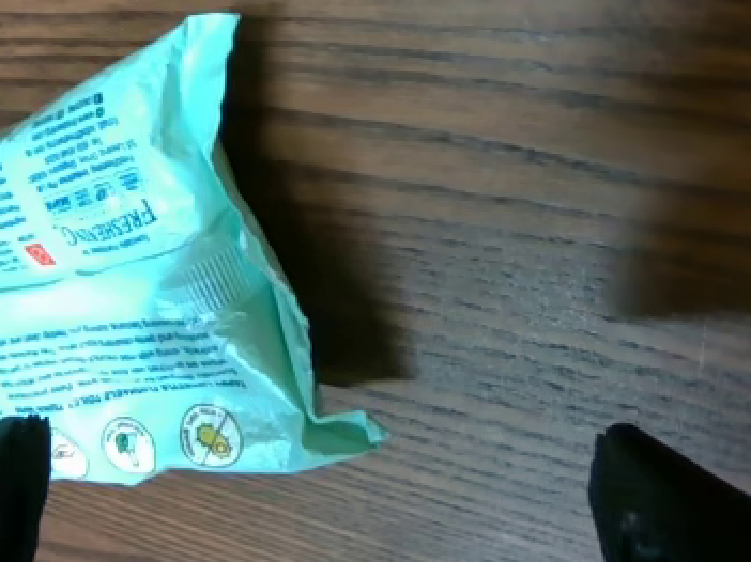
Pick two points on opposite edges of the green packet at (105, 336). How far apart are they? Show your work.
True span ≈ 7.0 cm
Edges: (29, 119), (154, 474)
Apparent span = √((154 - 29)² + (474 - 119)²) = 376 px
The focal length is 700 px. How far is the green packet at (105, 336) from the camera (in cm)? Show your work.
Depth = focal length × true span / apparent span = 700 × 7.0 / 376 = 13.0 cm
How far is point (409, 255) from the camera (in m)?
0.121
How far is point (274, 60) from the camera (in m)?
0.116
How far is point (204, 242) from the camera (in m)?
0.110
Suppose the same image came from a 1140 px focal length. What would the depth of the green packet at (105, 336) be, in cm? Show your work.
Depth = focal length × true span / apparent span = 1140 × 7.0 / 376 = 21.2 cm
